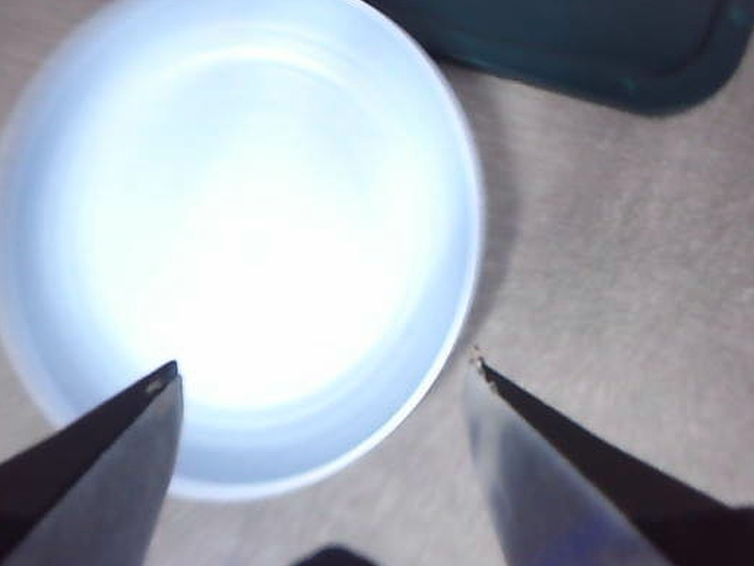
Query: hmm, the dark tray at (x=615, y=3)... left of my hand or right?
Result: Right.
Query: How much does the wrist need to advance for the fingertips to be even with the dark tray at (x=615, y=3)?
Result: Roughly 15.0cm.
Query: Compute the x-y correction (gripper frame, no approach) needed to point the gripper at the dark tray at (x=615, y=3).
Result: Right: 10.4cm, then up: 6.9cm.
